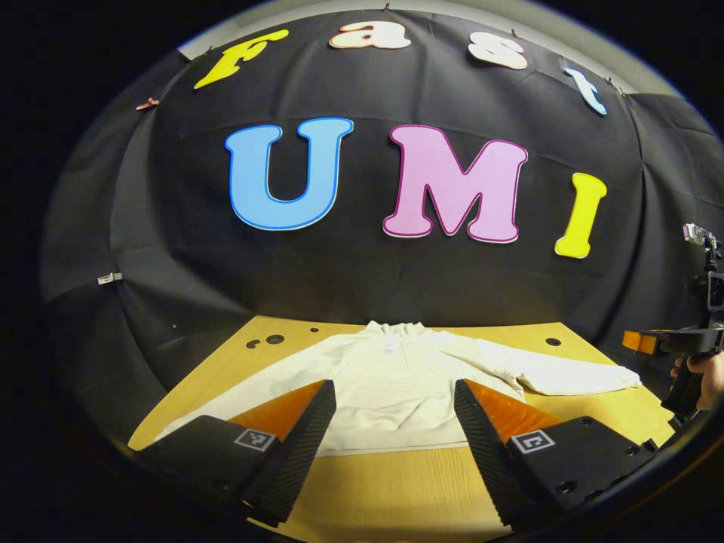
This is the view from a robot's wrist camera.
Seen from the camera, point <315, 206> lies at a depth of 21in.
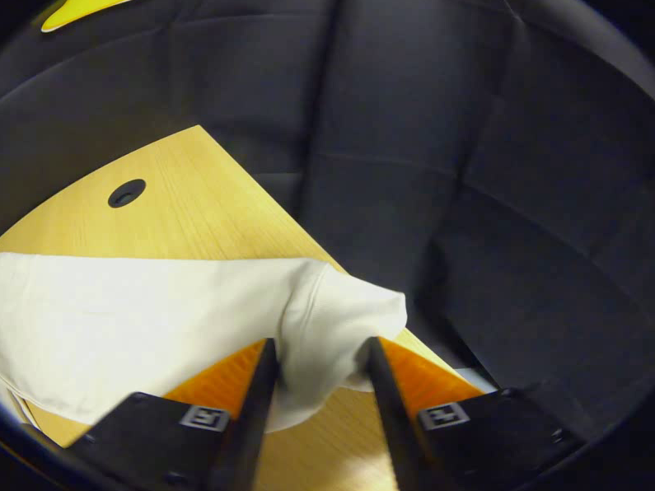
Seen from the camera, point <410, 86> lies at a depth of 12in.
